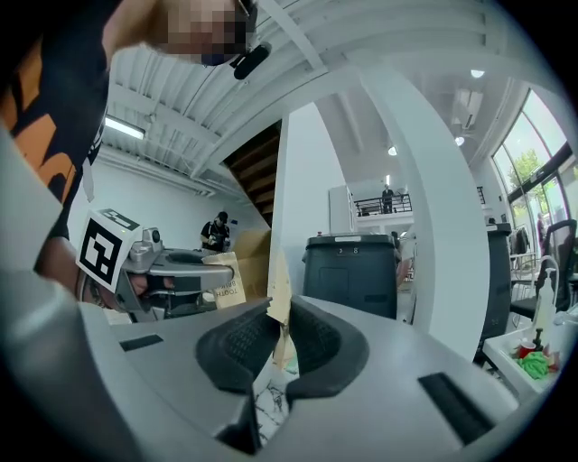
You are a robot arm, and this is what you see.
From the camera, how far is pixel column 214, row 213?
134.3 in.
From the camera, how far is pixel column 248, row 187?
98.4 in.
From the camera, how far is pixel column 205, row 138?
62.9 in.
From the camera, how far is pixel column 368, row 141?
154.7 in.
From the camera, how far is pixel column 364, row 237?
24.5 in.
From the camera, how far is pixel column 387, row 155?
164.2 in.
